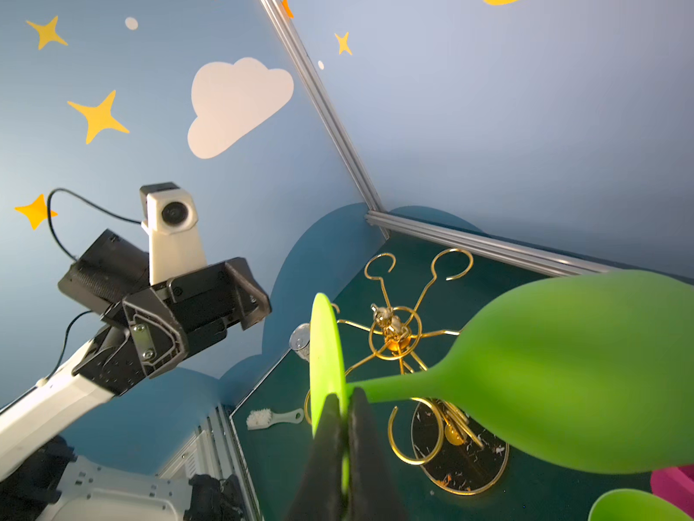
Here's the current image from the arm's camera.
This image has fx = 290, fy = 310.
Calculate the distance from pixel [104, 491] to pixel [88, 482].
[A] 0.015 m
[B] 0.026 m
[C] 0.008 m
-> [B] 0.026 m
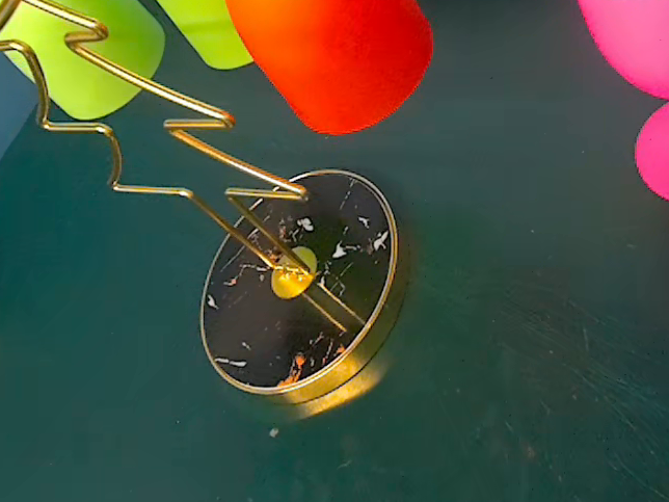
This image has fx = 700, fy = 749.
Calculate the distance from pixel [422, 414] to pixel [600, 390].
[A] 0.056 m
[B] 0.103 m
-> [B] 0.103 m
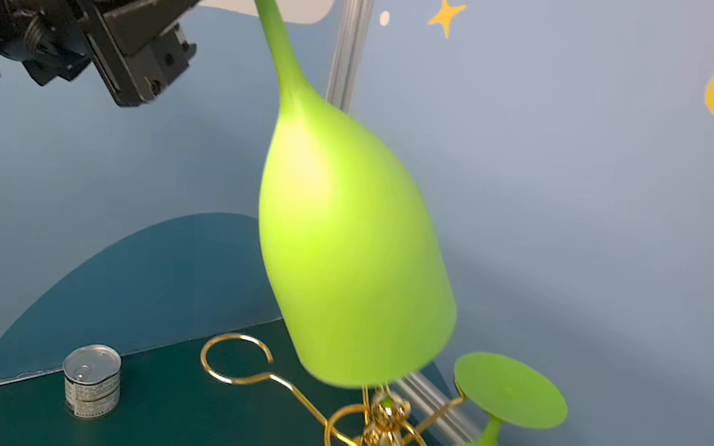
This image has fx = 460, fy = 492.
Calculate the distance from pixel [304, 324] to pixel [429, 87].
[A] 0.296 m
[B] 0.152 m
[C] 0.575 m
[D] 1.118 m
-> [C] 0.575 m
